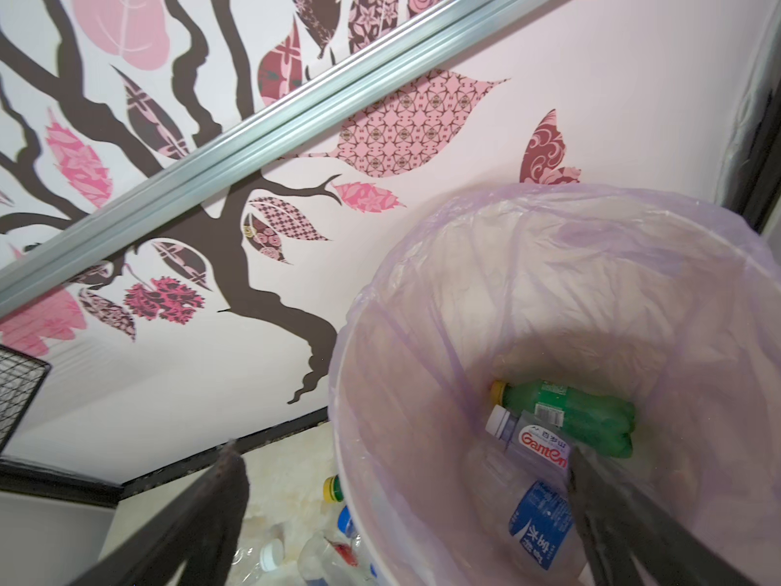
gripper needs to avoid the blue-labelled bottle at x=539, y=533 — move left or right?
left
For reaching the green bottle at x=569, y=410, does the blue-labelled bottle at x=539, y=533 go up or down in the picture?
up
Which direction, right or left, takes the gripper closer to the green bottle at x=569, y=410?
right
